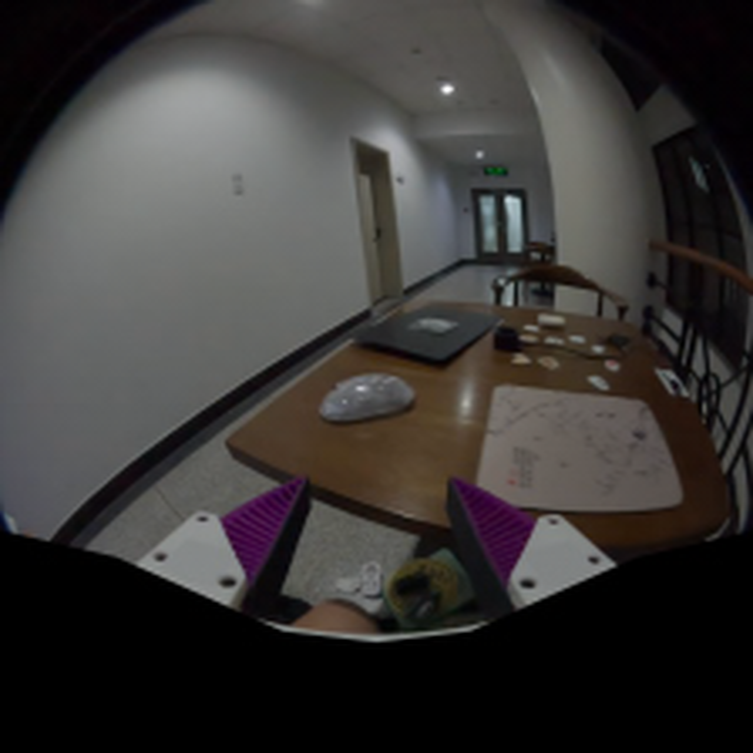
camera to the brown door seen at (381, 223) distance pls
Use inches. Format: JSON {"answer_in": 139.1}
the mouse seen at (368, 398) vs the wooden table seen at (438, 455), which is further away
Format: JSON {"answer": "mouse"}
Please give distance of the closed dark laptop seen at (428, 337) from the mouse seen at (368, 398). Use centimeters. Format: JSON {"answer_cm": 23.1}
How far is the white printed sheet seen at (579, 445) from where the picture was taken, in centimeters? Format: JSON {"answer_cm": 25.2}
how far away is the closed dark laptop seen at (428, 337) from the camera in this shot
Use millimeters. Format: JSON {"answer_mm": 543}
